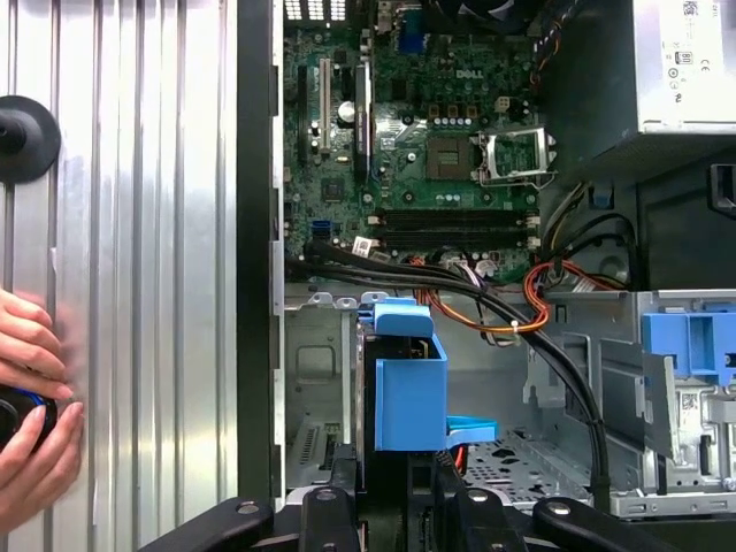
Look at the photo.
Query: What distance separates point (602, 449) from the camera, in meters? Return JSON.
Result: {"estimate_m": 0.303}
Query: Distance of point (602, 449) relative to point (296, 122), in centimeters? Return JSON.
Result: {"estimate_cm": 36.6}
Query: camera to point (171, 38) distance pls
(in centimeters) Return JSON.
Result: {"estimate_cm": 44.2}
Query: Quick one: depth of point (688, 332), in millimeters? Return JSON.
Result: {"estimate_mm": 277}
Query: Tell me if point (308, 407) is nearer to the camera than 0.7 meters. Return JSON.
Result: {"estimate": true}
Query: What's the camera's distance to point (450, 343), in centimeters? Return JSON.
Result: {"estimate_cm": 44.4}
